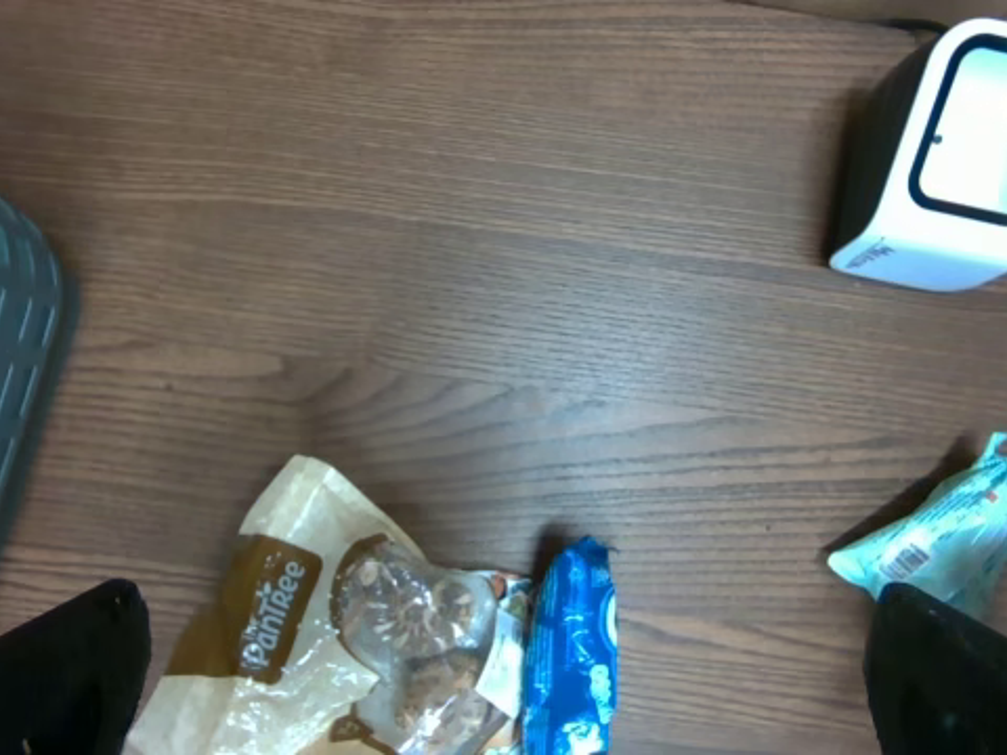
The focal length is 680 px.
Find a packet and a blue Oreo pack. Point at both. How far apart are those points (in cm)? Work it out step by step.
Packet: at (991, 516), depth ~ 37.9 cm
Blue Oreo pack: at (571, 646), depth ~ 35.0 cm
Offset in the image plane ~ 24.7 cm
Depth offset = 37.9 - 35.0 = 2.9 cm
Distance = sqrt(offset in the image plane**2 + depth offset**2) = sqrt(24.7**2 + 2.9**2) = 24.9 cm
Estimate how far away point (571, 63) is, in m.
0.412
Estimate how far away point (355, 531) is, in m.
0.356
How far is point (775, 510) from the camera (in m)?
0.403
